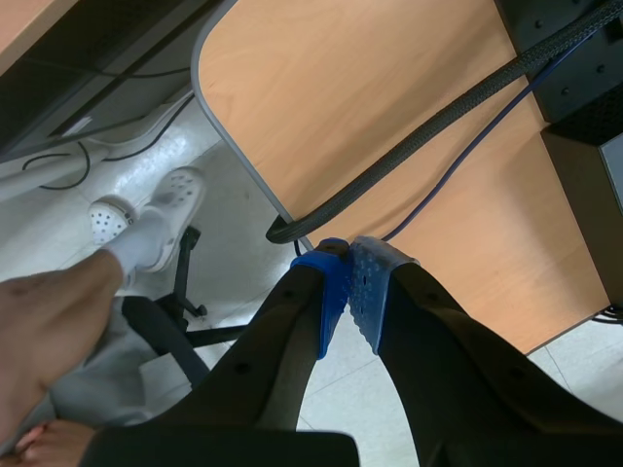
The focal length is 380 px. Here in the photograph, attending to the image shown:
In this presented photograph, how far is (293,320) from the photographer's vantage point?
0.082 metres

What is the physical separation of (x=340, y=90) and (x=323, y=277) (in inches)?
10.44

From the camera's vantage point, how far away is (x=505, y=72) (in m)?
0.288

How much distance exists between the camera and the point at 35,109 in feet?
1.599

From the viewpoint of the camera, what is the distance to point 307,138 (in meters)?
0.344

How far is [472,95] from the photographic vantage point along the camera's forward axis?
299 millimetres

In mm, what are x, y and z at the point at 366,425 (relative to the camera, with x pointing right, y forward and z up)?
(201, 1479, -718)

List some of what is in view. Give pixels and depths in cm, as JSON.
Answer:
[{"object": "wooden desk", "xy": [389, 126], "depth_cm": 34.1}]

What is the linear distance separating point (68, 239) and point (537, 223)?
1.306 m

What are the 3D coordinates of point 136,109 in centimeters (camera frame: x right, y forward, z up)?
(-39.7, 84.7, 29.4)

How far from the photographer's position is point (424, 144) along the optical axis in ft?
1.136

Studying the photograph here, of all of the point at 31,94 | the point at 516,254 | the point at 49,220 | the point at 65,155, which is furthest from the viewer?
the point at 49,220

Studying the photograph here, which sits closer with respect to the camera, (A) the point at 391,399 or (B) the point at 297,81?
(B) the point at 297,81

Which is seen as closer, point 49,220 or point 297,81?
point 297,81

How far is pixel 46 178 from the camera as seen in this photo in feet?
2.847

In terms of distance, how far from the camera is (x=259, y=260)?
1.243 meters

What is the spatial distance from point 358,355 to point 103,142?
1.048m

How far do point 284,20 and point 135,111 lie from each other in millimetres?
670
